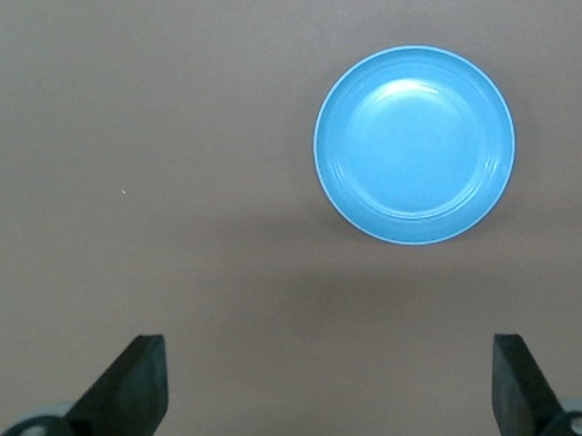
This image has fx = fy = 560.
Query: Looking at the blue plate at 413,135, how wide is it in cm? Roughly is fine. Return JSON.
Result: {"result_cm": 20}
